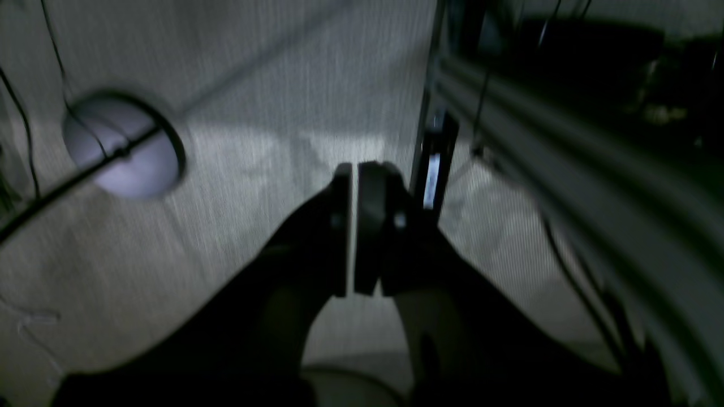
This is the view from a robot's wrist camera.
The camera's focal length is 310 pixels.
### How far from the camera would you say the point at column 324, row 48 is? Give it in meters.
0.30 meters.

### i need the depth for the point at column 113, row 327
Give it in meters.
Roughly 0.49 meters from the viewpoint.

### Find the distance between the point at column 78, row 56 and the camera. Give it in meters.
It's about 0.32 meters away.

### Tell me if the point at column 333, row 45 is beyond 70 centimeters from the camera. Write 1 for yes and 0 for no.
0

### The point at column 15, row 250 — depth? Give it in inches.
17 inches from the camera.

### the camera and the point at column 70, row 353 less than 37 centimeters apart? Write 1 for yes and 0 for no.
0

